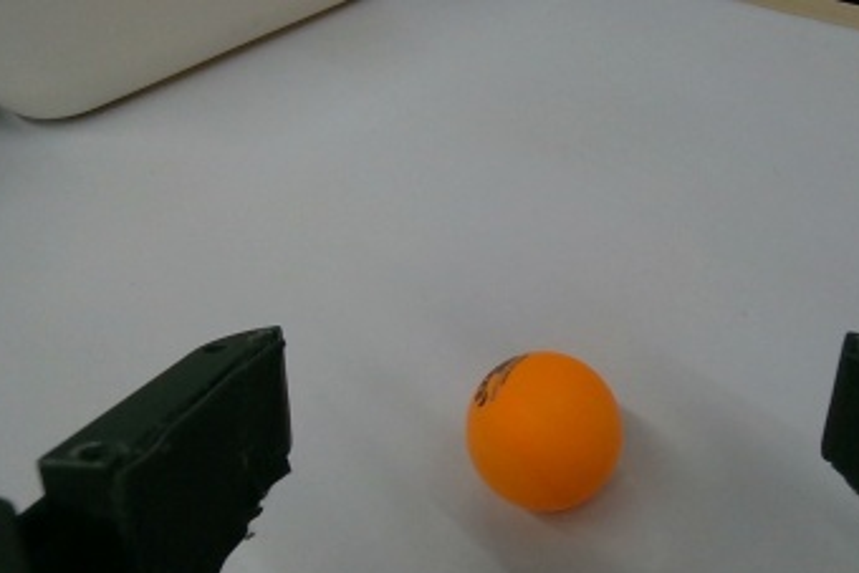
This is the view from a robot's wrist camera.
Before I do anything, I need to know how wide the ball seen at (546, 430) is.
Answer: Roughly 38 mm
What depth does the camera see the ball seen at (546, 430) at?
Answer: Roughly 127 mm
